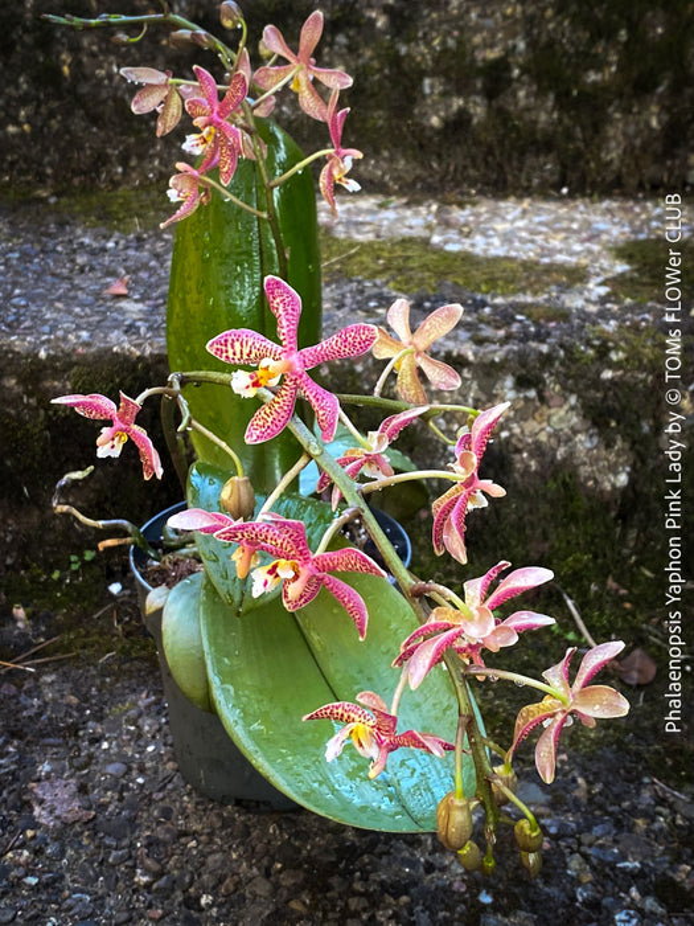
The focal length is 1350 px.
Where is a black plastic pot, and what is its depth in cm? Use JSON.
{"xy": [204, 726], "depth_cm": 54.1}
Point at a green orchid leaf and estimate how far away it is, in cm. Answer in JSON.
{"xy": [238, 294], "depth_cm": 49.9}
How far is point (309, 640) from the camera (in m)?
0.472
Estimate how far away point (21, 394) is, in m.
0.648
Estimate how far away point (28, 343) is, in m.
0.653
